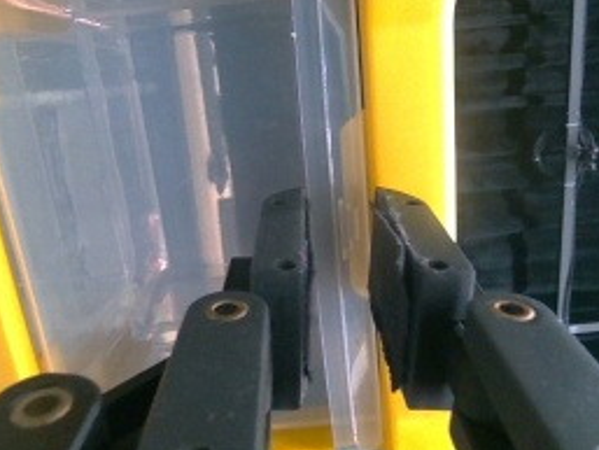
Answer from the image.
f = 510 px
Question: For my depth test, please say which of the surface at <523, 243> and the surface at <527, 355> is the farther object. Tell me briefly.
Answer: Looks like the surface at <523, 243>.

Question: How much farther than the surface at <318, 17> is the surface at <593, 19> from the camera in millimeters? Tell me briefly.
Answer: Approximately 1839 mm.

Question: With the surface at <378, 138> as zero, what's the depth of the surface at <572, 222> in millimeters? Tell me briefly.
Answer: Estimated 2016 mm.

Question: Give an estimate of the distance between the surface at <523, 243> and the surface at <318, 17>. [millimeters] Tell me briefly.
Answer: About 2259 mm apart.

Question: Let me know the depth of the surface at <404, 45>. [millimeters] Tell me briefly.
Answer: Around 84 mm.

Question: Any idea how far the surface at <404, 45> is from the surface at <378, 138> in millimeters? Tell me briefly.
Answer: Best guess: 16 mm.

